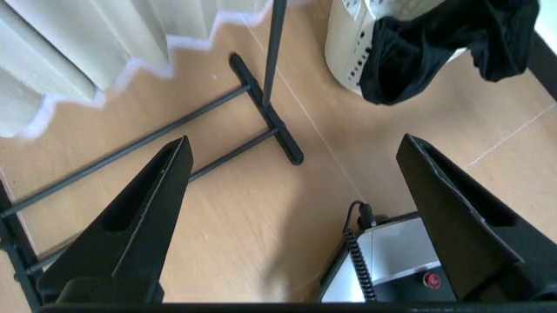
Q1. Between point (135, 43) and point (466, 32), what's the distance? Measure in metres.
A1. 0.79

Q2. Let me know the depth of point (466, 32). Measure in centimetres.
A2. 63

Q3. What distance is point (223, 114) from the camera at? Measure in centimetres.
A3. 87

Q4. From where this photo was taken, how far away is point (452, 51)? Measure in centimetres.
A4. 61

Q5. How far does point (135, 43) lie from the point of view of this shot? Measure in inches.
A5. 29

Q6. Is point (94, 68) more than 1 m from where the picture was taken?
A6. no

